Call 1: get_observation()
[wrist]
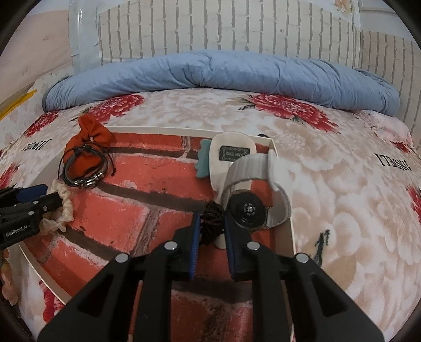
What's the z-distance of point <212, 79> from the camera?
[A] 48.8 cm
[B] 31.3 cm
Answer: A
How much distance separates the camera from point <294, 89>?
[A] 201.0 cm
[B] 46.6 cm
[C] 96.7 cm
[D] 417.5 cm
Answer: B
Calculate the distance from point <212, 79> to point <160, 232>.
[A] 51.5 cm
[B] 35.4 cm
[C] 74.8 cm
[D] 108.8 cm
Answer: A
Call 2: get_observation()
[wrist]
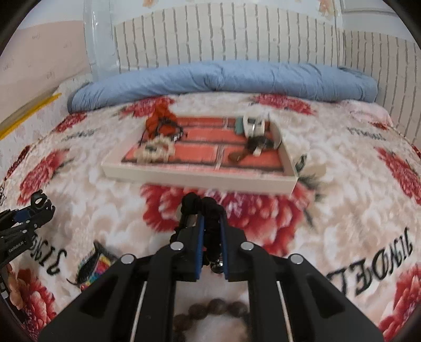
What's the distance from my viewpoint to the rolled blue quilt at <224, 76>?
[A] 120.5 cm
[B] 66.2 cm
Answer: B
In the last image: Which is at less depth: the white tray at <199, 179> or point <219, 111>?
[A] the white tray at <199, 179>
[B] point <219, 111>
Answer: A
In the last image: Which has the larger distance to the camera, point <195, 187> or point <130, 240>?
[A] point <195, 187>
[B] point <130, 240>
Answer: A
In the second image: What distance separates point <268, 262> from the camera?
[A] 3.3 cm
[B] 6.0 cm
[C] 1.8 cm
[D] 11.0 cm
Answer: B
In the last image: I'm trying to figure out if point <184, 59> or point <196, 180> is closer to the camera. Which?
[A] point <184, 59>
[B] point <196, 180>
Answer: B
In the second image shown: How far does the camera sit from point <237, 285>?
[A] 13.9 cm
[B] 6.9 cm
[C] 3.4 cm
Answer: A
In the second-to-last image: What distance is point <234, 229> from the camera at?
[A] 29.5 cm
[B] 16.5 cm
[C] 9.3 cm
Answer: C
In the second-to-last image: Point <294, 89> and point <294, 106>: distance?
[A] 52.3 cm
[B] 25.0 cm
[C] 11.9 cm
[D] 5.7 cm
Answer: C
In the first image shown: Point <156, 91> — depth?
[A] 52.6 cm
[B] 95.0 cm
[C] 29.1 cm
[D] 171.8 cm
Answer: A
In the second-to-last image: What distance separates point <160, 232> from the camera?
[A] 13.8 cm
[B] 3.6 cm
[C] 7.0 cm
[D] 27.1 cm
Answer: A
